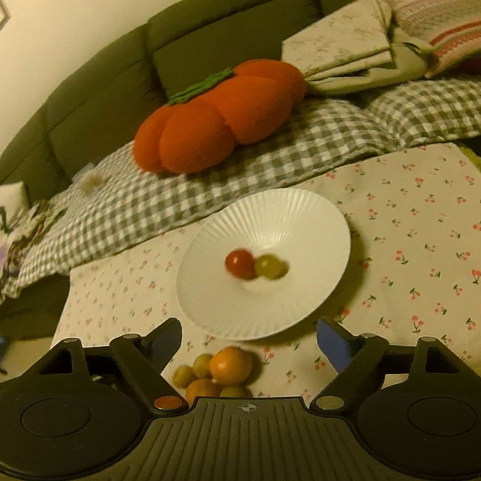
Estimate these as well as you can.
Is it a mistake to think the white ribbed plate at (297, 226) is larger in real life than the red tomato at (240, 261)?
No.
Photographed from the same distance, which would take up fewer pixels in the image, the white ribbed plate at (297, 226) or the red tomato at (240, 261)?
The red tomato.
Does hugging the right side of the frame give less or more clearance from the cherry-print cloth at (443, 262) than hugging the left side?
Less.
